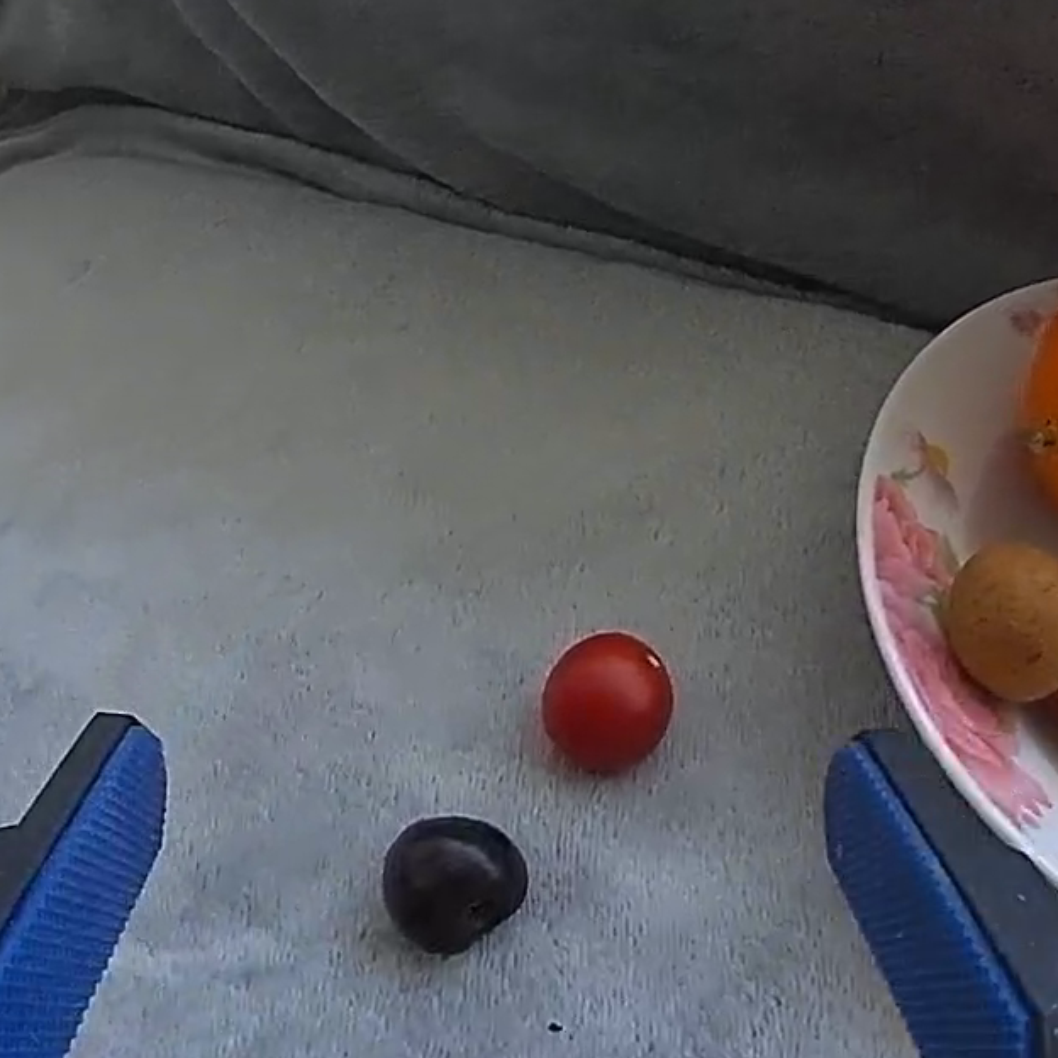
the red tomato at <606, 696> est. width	1 inch
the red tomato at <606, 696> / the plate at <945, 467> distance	3 inches
